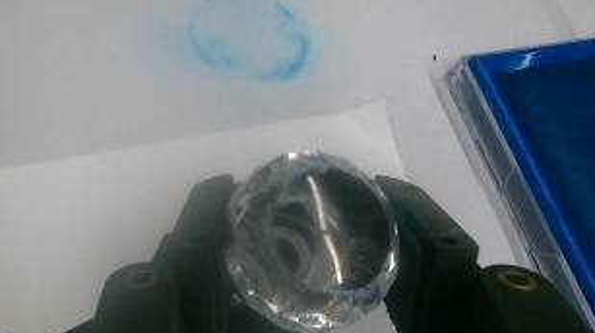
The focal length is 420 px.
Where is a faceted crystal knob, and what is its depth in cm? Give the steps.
Location: (313, 248)
Endpoints: (235, 280), (388, 203)
Size in pixels = √((388 − 235)² + (280 − 203)²) = 171 px
True size ≈ 3.5 cm
Distance from the camera = focal length × true size / size in pixels = 420 × 3.5 / 171 = 8.6 cm
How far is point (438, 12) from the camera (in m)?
0.197
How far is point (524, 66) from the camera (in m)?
0.176
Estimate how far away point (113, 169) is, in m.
0.140
